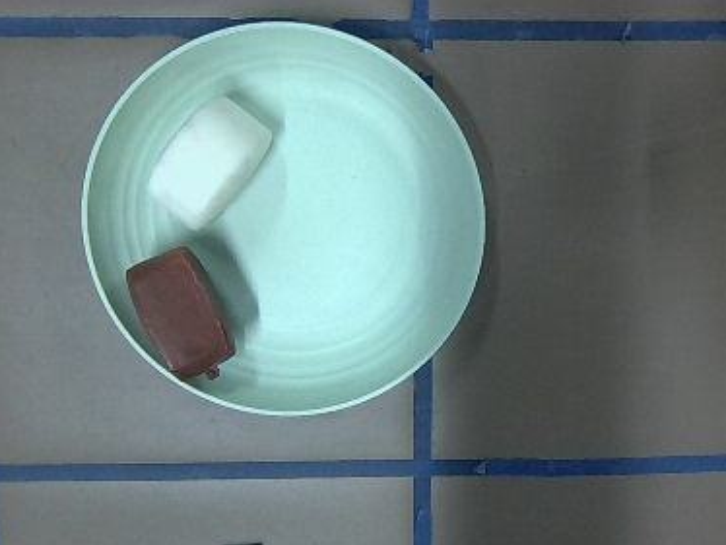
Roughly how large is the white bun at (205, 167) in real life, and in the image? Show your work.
Physical size ≈ 6.4 cm
Edge pixels: (171, 214), (248, 111)
Size in pixels = √((248 - 171)² + (214 - 111)²) = 129 px
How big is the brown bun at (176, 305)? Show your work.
Physical size ≈ 6.7 cm
Edge pixels: (153, 258), (212, 376)
Size in pixels = √((212 - 153)² + (376 - 258)²) = 132 px
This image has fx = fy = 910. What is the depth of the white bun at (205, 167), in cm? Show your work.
Distance from the camera = focal length · physical size / size in pixels = 910 · 6.4 / 129 = 45.1 cm
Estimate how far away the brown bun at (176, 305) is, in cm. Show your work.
Distance from the camera = focal length · physical size / size in pixels = 910 · 6.7 / 132 = 46.2 cm
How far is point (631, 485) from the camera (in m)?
0.528
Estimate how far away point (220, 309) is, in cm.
46.2
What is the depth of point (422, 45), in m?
0.463
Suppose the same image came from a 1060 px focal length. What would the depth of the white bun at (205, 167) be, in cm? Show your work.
Distance from the camera = focal length · physical size / size in pixels = 1060 · 6.4 / 129 = 52.6 cm
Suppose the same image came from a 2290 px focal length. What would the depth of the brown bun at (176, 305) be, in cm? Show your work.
Distance from the camera = focal length · physical size / size in pixels = 2290 · 6.7 / 132 = 116.2 cm
